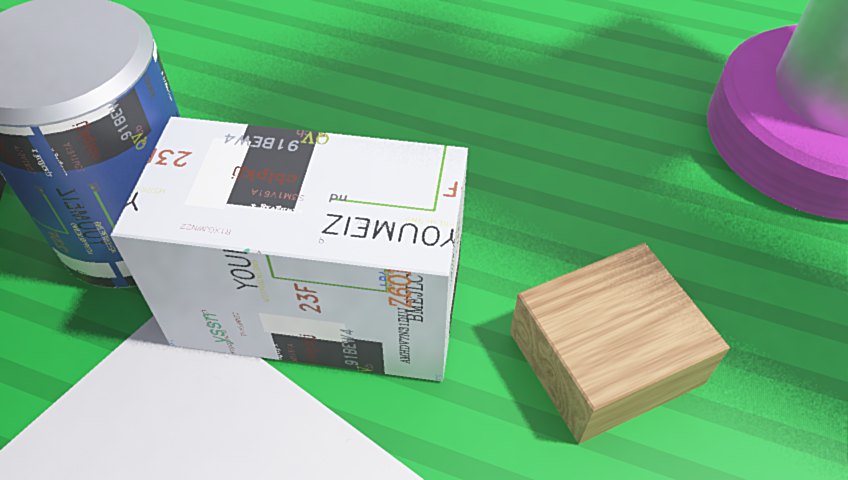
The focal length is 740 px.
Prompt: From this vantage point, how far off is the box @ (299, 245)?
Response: Approximately 25.5 cm.

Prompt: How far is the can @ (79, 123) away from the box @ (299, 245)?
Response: Approximately 9.0 cm.

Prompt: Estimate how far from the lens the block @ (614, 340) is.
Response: Approximately 28.8 cm.

